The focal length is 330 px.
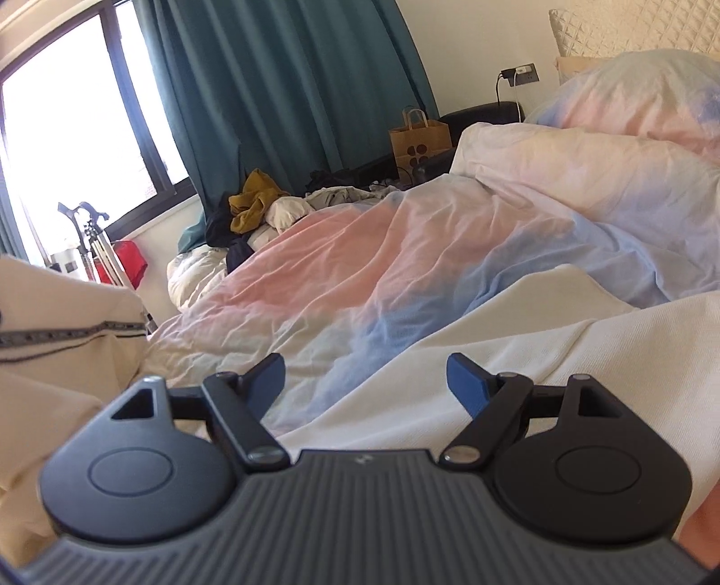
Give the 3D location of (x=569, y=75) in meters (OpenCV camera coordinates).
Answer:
(0.707, -0.710, 0.848)

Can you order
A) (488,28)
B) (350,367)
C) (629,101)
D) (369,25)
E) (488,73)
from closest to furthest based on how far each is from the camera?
(350,367), (629,101), (488,28), (488,73), (369,25)

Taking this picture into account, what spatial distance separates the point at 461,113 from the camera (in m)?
1.52

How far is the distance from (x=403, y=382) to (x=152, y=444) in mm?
208

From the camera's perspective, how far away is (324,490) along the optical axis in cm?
4.6

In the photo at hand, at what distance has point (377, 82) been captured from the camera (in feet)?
5.31

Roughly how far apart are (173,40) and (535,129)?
5.238 feet

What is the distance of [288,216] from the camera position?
107.3 cm

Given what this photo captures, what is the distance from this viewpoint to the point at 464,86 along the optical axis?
1.53 m

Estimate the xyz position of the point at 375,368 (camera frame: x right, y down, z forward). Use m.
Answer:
(0.008, 0.076, 0.280)

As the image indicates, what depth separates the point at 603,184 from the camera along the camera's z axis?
1.167 feet

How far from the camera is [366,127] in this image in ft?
5.42

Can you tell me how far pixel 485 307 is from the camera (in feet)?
0.88

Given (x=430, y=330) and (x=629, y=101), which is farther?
(x=629, y=101)

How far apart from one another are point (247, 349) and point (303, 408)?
15.3cm

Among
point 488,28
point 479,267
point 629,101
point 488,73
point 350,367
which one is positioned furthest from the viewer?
point 488,73

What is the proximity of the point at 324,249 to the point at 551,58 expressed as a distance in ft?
4.23

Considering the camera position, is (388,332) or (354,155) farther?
(354,155)

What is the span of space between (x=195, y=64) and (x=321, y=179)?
85.2cm

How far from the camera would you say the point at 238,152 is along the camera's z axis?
134.7 cm

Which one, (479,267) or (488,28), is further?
(488,28)

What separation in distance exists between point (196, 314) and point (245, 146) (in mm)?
1143

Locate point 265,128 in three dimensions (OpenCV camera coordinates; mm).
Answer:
(-477, -709, 1419)
